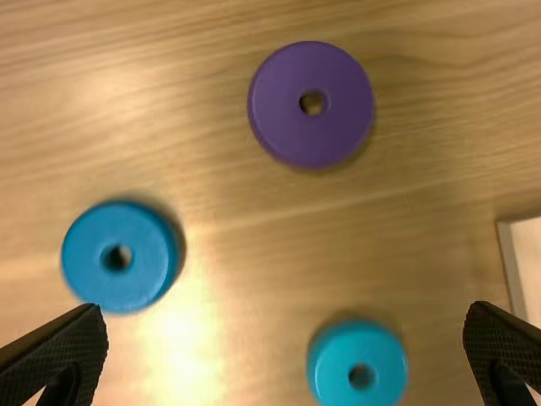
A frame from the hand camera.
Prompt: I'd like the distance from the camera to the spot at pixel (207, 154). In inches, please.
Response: 9.4 inches

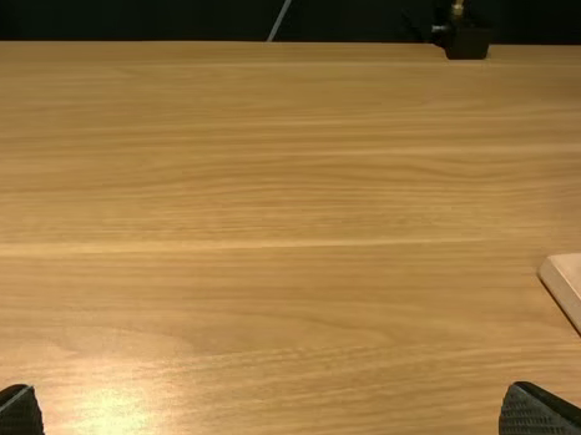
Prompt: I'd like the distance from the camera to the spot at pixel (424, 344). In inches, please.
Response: 10.2 inches

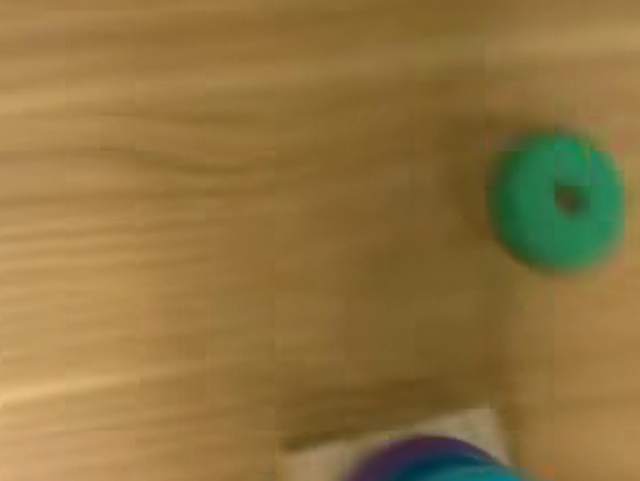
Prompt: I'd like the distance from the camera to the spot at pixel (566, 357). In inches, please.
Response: 14.1 inches

